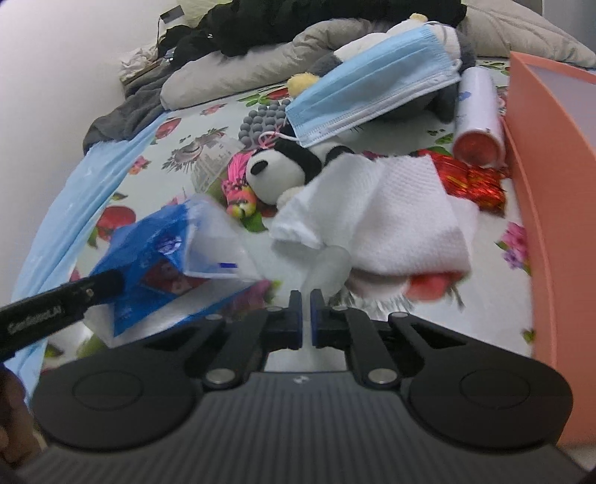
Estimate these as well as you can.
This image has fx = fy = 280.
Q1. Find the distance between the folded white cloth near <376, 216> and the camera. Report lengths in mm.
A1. 201 millimetres

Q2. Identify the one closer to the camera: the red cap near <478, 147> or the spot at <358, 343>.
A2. the spot at <358, 343>

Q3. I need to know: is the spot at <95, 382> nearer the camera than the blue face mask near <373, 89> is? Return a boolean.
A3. true

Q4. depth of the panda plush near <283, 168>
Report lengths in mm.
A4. 253 millimetres

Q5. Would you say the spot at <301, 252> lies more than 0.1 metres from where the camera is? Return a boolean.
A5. true

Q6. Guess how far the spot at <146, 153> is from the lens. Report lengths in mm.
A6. 453 millimetres

